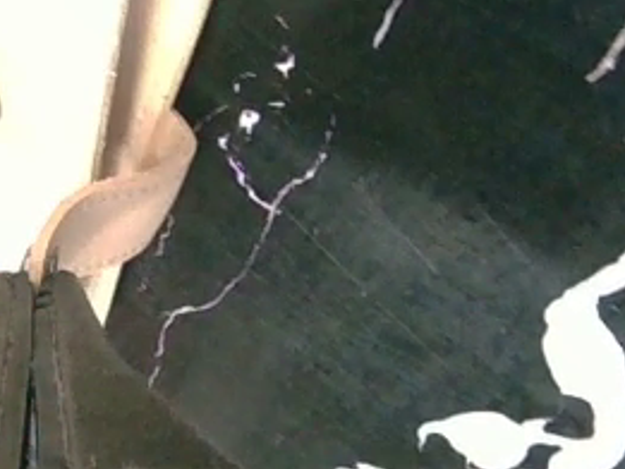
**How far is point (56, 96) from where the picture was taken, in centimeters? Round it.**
17

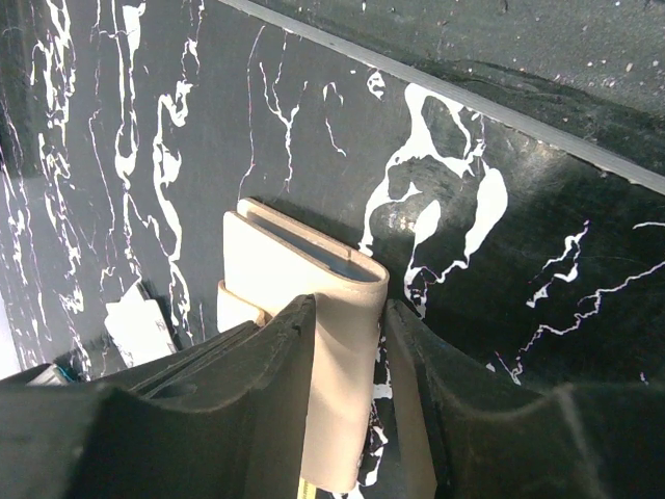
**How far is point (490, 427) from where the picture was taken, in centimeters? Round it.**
4

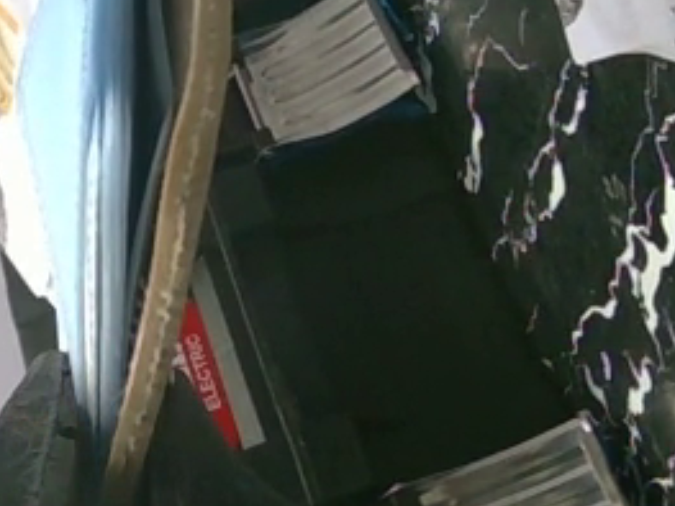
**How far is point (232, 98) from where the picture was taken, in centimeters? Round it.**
50

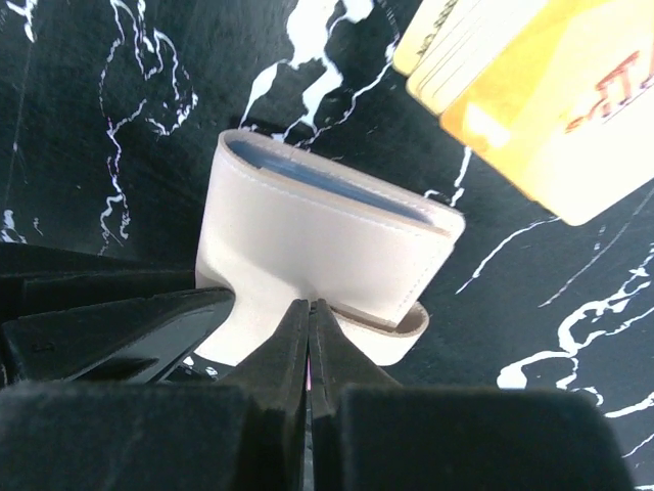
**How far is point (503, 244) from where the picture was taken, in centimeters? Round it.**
15

